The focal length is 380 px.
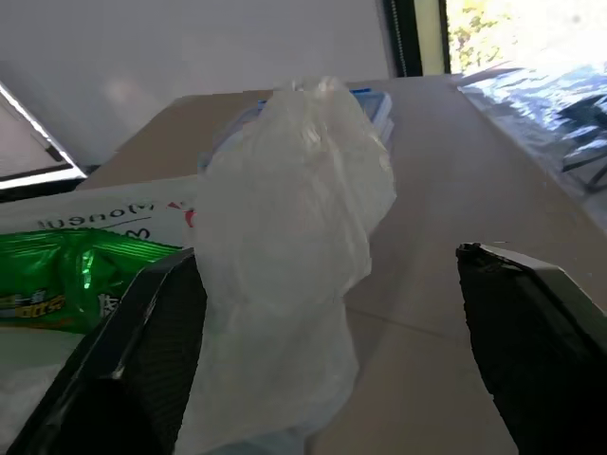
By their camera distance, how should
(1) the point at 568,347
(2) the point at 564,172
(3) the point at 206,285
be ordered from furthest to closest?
(2) the point at 564,172 > (3) the point at 206,285 > (1) the point at 568,347

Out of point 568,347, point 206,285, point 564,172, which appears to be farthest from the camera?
point 564,172

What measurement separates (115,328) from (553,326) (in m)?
0.073

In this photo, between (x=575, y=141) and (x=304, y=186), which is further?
(x=575, y=141)

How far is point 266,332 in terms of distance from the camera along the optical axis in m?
0.094

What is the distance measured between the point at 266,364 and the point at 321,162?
0.187 feet

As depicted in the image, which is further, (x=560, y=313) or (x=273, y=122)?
(x=273, y=122)

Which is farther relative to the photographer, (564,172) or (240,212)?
(564,172)

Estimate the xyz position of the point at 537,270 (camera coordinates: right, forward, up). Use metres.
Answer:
(0.046, 0.072, -0.009)

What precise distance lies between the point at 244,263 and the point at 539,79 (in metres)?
0.468

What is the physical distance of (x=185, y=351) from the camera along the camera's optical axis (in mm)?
76

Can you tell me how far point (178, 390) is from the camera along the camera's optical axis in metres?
0.071

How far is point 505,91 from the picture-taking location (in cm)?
42.6

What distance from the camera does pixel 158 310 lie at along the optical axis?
6.6 cm

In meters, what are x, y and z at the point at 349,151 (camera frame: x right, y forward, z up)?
(0.014, 0.104, 0.021)

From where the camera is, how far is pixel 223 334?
93 millimetres

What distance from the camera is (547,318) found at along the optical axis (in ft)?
0.208

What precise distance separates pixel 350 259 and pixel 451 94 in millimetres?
450

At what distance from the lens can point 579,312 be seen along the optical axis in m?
0.062

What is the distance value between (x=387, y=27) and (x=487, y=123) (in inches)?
15.26

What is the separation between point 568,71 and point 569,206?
0.198 meters

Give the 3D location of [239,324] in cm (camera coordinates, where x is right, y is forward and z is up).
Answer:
(-1.4, 9.1, -2.4)

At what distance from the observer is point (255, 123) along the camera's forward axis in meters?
0.097
